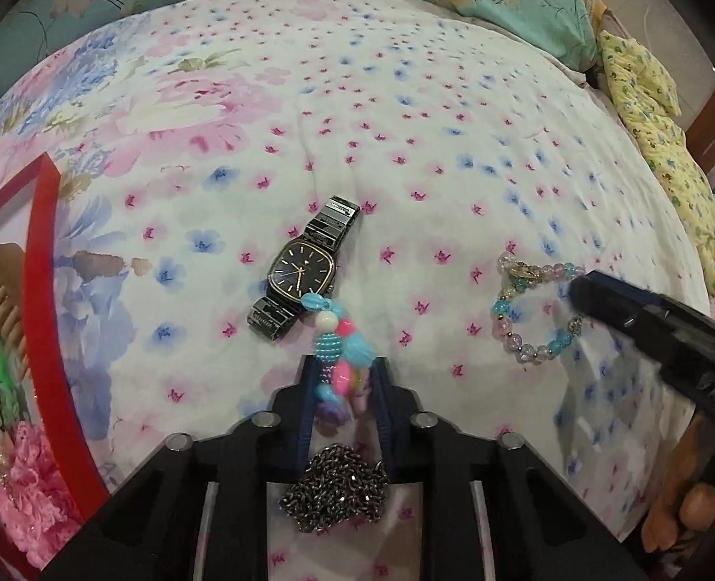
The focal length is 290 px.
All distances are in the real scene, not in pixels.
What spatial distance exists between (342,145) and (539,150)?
163 mm

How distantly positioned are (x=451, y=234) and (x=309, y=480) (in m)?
0.14

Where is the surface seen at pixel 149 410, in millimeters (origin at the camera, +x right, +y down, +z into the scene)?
(-89, 52, 93)

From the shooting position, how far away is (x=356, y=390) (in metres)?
0.11

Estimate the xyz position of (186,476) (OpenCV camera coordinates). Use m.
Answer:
(-0.043, 0.048, 0.053)

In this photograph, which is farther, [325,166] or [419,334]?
[325,166]

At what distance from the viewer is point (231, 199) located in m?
0.14

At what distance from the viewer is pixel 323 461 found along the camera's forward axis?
0.11 metres

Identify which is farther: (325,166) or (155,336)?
(325,166)

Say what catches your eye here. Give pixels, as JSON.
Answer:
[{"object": "bead string", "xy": [340, 357]}]

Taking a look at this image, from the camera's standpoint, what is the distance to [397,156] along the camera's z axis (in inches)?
6.36

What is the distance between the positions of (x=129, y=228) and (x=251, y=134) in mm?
94

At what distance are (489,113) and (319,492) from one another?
0.931ft

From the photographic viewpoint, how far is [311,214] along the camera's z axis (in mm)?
147

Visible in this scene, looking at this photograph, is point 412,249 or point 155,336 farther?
point 412,249

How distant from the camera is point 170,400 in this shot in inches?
3.88

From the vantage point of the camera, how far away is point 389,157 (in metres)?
0.16

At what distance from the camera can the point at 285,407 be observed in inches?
3.43
